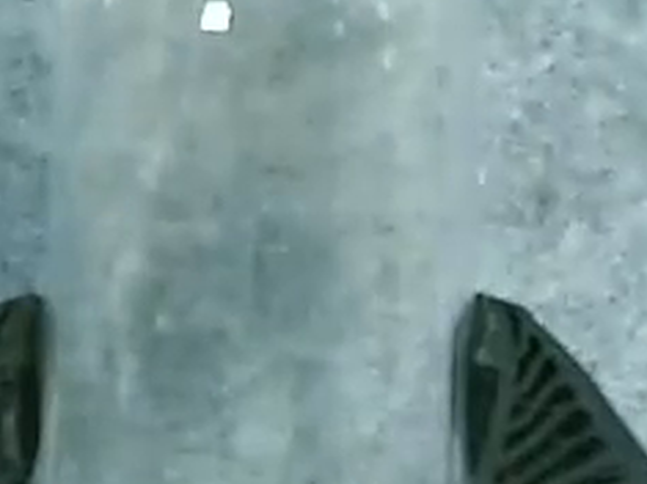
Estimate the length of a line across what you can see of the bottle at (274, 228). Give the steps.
Physical size ≈ 4.6 cm
Endpoints: (53, 215), (468, 241)
Size in the image = √((468 - 53)² + (241 - 215)²) = 416 px
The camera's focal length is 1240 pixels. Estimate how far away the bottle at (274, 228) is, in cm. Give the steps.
Distance = focal length · physical size / size in the image = 1240 · 4.6 / 416 = 13.7 cm
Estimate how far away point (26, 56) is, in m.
0.140
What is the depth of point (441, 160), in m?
0.139
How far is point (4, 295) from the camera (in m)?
0.136
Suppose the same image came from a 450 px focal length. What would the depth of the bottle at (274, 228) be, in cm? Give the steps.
Distance = focal length · physical size / size in the image = 450 · 4.6 / 416 = 5.0 cm
